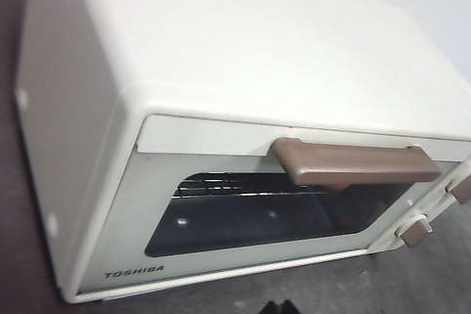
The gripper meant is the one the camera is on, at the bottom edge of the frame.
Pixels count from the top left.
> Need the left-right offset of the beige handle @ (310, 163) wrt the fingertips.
right by 1.5 centimetres
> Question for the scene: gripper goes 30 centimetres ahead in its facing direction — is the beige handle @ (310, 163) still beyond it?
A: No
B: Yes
A
